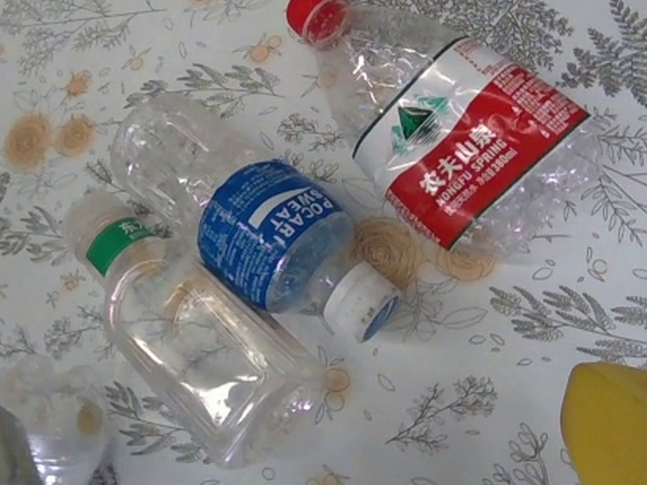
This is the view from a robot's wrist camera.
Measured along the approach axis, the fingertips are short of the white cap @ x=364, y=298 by 0.14 metres.
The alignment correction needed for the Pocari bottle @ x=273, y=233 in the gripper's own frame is 0.01 metres to the right and 0.07 metres down.
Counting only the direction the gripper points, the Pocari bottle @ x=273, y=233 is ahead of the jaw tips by 0.16 metres.
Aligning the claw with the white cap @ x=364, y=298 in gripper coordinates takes 0.05 metres to the right and 0.09 metres down.
